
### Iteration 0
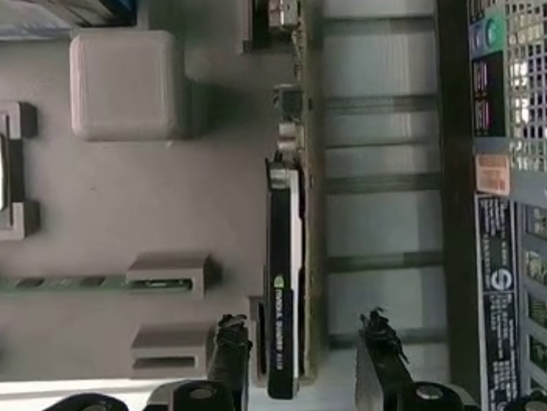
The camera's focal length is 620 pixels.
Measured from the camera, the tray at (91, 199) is thirty centimetres away.
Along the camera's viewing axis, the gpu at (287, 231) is twenty-three centimetres out.
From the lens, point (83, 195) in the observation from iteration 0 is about thirty centimetres away.
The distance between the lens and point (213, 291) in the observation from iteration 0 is thirty-one centimetres.

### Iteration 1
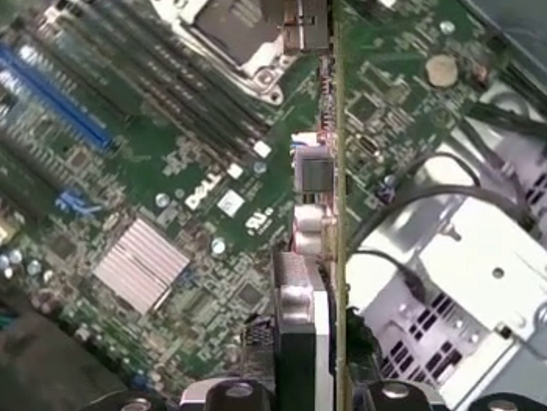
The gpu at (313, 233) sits fifteen centimetres from the camera.
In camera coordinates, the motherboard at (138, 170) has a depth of thirty-seven centimetres.

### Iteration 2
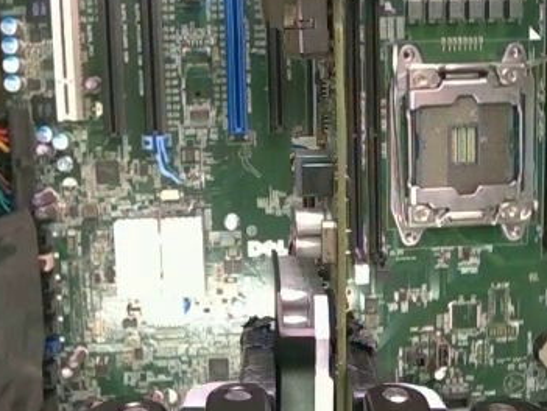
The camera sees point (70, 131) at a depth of thirty centimetres.
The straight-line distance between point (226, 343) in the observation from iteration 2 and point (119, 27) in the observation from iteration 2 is seventeen centimetres.

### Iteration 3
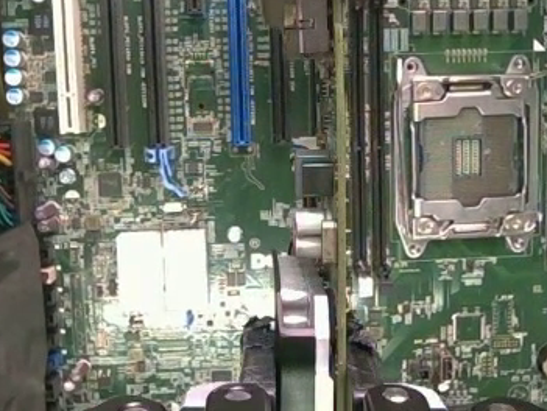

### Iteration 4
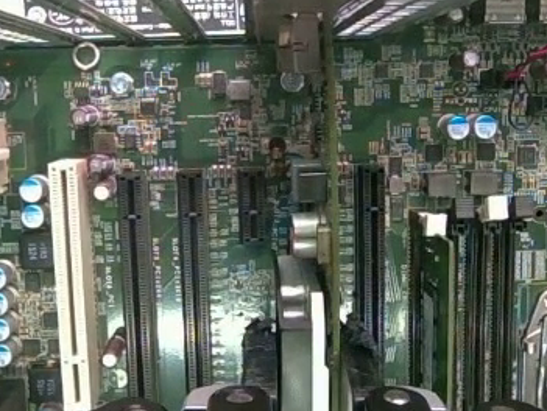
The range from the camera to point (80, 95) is twenty-one centimetres.
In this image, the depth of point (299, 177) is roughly sixteen centimetres.
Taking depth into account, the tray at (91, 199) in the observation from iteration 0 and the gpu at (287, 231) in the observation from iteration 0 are twelve centimetres apart.
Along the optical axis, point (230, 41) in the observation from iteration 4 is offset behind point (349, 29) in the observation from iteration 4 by three centimetres.
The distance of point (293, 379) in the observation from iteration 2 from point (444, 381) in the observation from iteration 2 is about twenty-three centimetres.
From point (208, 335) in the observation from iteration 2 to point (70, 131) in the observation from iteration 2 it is thirteen centimetres.
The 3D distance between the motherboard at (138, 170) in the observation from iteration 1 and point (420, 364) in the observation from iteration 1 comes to twenty centimetres.
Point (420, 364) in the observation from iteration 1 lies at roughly thirty-five centimetres from the camera.
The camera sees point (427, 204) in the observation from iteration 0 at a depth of thirty-one centimetres.
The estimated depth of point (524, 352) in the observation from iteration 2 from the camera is thirty-four centimetres.
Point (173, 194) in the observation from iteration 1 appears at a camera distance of thirty-eight centimetres.
